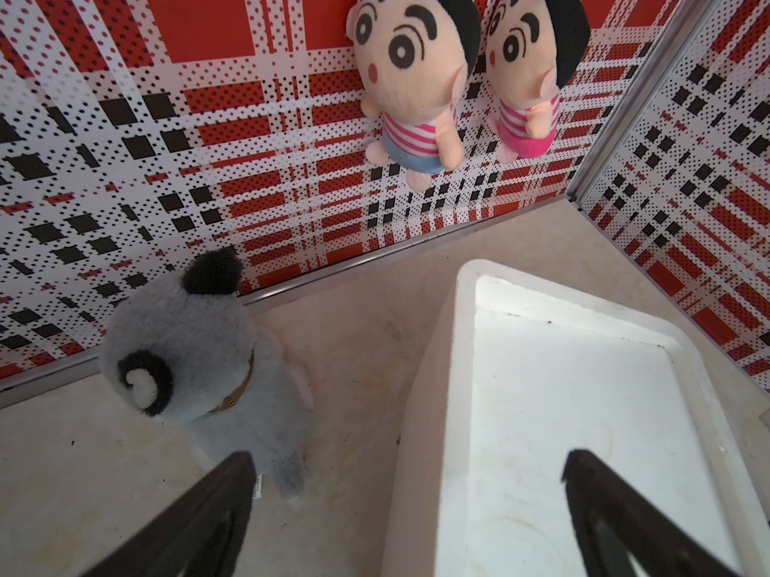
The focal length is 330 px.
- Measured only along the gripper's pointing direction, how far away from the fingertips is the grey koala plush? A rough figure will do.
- 132 mm
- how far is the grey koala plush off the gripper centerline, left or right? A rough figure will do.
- left 164 mm
